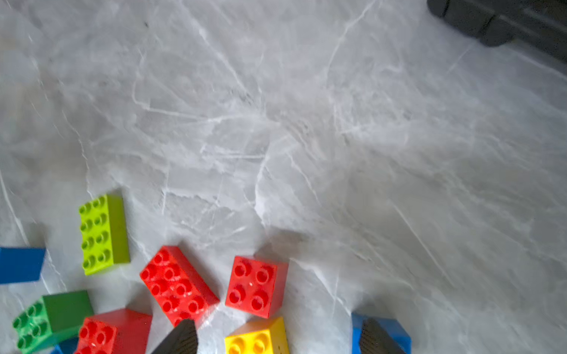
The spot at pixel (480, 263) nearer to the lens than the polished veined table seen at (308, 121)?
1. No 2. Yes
2. Yes
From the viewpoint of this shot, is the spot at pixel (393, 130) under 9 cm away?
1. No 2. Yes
1. No
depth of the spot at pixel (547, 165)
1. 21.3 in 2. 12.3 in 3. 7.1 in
3. 7.1 in
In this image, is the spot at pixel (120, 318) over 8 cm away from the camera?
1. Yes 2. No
1. Yes
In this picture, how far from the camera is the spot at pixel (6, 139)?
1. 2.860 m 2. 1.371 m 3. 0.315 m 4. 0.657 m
3. 0.315 m
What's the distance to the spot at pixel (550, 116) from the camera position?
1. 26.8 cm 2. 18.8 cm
2. 18.8 cm
